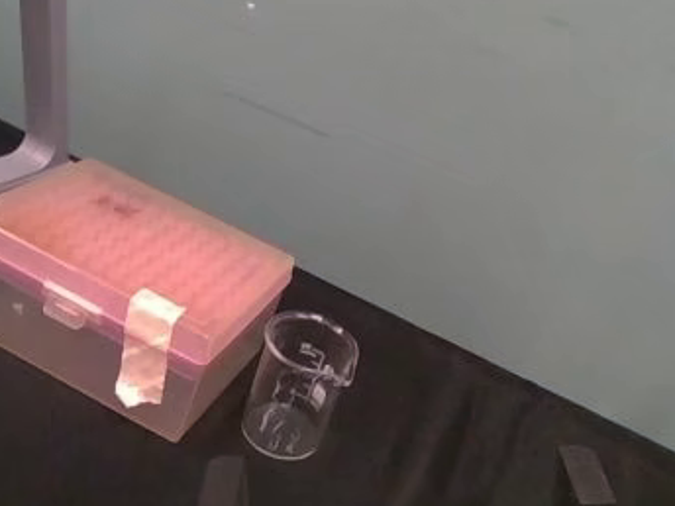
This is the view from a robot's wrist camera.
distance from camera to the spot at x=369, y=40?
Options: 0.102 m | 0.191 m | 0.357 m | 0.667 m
0.667 m

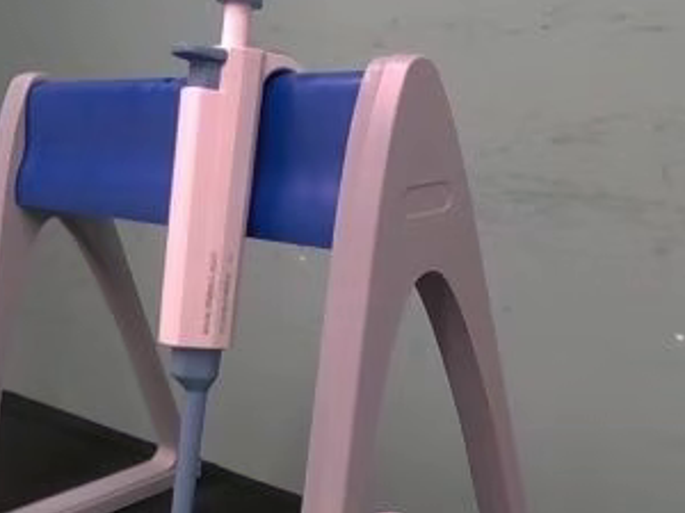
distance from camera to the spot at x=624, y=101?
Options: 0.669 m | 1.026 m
0.669 m

